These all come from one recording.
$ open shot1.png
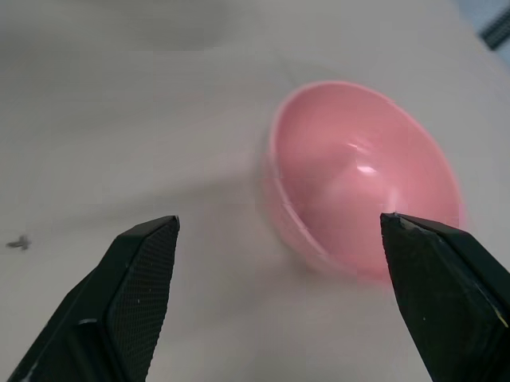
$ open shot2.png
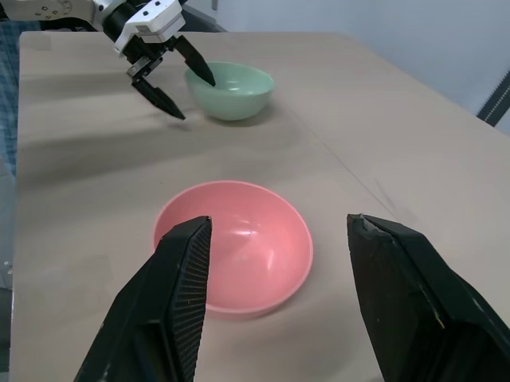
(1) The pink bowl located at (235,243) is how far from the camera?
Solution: about 0.310 metres
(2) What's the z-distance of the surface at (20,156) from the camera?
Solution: about 0.359 metres
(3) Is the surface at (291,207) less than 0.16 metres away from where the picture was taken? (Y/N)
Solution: N
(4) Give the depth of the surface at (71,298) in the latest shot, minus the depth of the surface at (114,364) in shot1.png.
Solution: 0.196 metres
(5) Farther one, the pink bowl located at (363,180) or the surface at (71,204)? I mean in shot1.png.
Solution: the pink bowl located at (363,180)
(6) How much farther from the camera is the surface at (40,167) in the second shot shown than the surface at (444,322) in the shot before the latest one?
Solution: 0.285 metres
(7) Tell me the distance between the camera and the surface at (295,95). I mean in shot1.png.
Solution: about 0.213 metres
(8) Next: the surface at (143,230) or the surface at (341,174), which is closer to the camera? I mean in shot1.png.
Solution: the surface at (143,230)
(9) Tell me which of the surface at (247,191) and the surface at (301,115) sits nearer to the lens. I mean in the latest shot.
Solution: the surface at (247,191)
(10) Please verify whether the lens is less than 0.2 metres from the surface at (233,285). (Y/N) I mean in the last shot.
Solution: N
